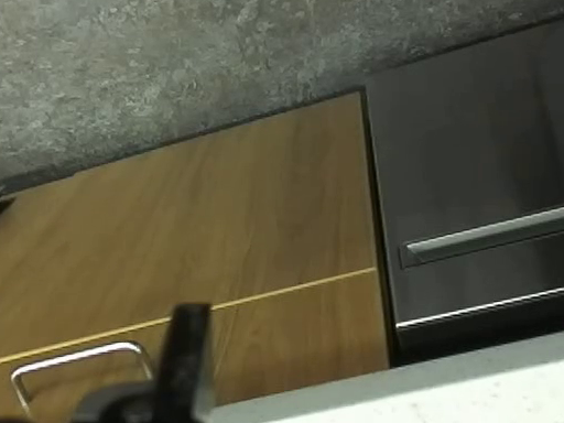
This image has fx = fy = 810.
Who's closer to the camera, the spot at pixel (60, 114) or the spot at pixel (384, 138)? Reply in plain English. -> The spot at pixel (384, 138).
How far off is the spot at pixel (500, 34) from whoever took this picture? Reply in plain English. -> Estimated at 1.3 m.
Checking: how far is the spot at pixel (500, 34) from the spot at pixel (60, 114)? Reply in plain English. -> Looks like 0.7 m.
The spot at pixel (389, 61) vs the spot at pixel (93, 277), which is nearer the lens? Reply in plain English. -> The spot at pixel (93, 277) sits closer.
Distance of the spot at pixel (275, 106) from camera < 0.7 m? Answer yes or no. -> no
